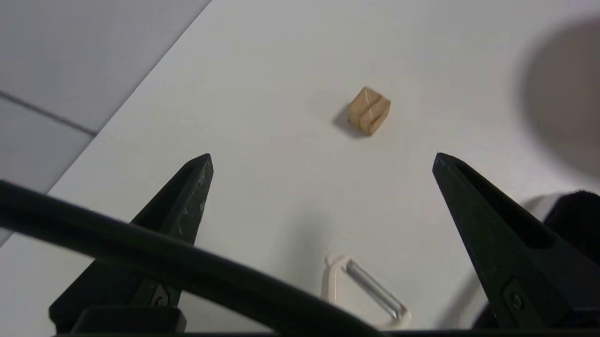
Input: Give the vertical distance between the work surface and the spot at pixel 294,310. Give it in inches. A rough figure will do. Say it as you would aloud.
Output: eight inches
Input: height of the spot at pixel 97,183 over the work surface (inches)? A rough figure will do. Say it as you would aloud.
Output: zero inches
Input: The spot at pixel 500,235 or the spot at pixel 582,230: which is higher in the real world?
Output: the spot at pixel 500,235
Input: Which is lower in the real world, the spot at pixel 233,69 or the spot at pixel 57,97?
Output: the spot at pixel 233,69
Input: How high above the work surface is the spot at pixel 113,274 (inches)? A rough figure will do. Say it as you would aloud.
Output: seven inches
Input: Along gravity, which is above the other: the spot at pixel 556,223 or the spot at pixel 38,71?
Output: the spot at pixel 38,71
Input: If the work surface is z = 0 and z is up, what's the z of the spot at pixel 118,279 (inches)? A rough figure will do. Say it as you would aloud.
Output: seven inches
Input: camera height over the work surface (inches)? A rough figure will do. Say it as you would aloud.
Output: ten inches
